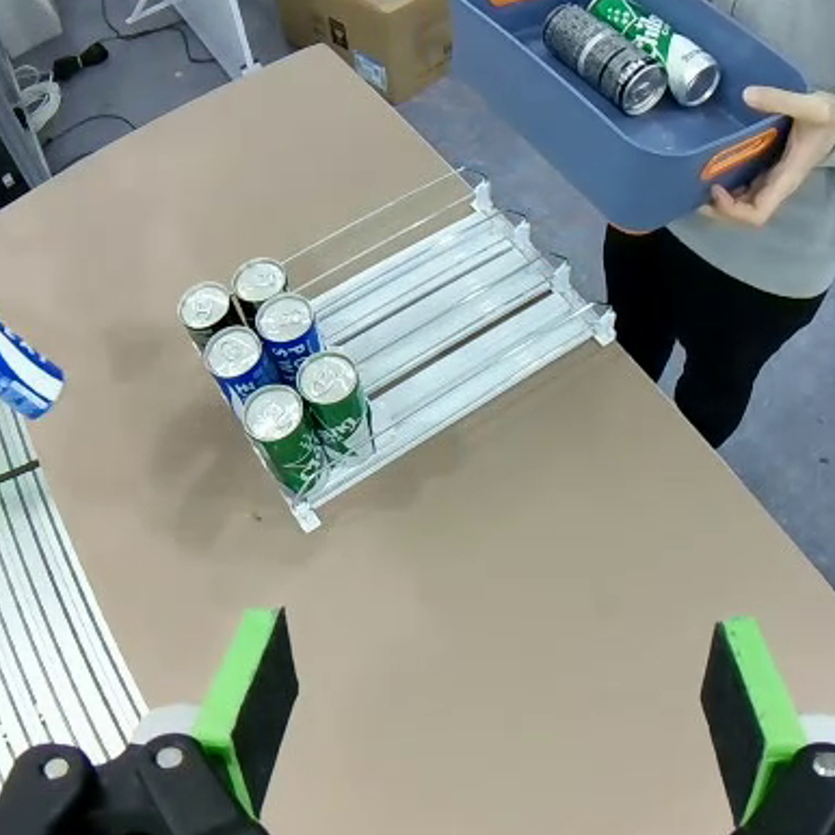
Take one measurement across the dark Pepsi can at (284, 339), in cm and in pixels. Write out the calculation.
Physical size ≈ 4.7 cm
Opposite edges: (266, 349), (314, 325)
Size in pixels = √((314 - 266)² + (349 - 325)²) = 54 px
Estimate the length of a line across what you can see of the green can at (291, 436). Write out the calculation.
Physical size ≈ 4.7 cm
Opposite edges: (259, 453), (310, 427)
Size in pixels = √((310 - 259)² + (453 - 427)²) = 57 px
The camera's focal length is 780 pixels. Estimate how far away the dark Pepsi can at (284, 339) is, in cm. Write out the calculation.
Distance from the camera = focal length × physical size / size in pixels = 780 × 4.7 / 54 = 67.9 cm
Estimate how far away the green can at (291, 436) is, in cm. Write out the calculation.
Distance from the camera = focal length × physical size / size in pixels = 780 × 4.7 / 57 = 64.3 cm
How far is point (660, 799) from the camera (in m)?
0.609
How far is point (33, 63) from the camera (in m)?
2.464
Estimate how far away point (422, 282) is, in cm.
84.8
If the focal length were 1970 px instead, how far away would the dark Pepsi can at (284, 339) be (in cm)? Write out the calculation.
Distance from the camera = focal length × physical size / size in pixels = 1970 × 4.7 / 54 = 171.5 cm
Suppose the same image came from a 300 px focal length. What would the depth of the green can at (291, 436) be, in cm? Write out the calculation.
Distance from the camera = focal length × physical size / size in pixels = 300 × 4.7 / 57 = 24.7 cm
